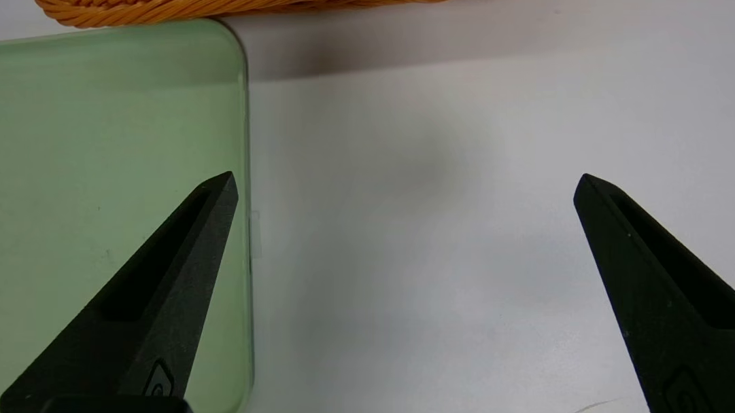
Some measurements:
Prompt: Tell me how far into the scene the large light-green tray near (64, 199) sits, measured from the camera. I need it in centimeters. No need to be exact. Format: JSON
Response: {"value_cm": 31}

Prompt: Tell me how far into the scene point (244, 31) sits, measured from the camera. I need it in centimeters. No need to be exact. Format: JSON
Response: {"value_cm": 30}

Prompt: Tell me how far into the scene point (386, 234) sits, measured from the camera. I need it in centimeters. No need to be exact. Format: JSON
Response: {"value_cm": 27}

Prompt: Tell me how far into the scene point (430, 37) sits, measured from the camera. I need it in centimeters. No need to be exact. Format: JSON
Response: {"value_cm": 28}

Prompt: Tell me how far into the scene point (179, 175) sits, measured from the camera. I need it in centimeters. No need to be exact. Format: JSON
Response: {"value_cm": 30}

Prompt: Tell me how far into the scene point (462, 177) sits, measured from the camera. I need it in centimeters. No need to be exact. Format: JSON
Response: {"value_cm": 27}

